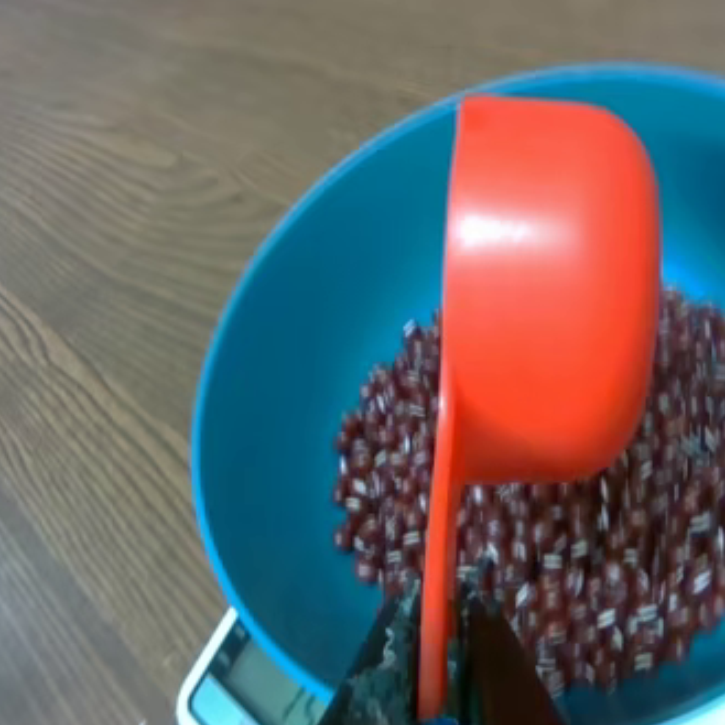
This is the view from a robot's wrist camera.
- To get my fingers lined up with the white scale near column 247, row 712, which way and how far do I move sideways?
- 6.9 centimetres left
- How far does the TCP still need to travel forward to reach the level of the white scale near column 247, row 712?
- approximately 9.1 centimetres
